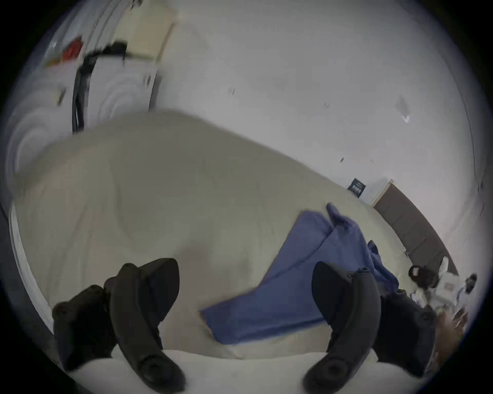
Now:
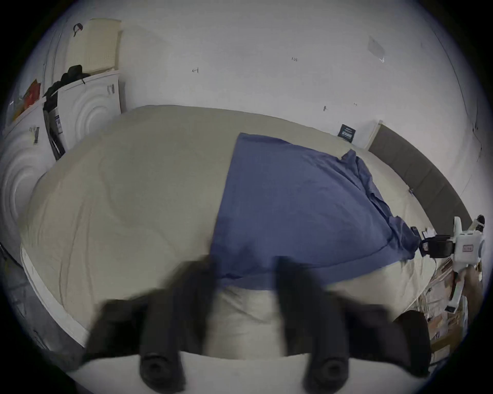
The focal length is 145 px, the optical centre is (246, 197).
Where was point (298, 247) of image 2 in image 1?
[294, 307]
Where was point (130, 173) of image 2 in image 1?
[144, 186]
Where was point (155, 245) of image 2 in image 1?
hidden
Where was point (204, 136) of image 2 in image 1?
[225, 166]
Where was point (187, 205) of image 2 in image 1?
[198, 245]
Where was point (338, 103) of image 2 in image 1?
[356, 157]
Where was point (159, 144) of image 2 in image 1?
[179, 161]
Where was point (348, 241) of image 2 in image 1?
hidden
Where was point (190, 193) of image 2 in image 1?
[203, 232]
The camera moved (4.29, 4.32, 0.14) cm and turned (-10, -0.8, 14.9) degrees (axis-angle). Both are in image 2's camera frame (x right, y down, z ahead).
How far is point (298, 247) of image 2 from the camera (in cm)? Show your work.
Same point in image 1: (294, 307)
Lens distortion: too large to triangulate
Estimated depth ≈ 22.1 cm
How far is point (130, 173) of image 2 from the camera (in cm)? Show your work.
Same point in image 1: (144, 186)
Lens distortion: too large to triangulate
Estimated depth ≈ 26.3 cm
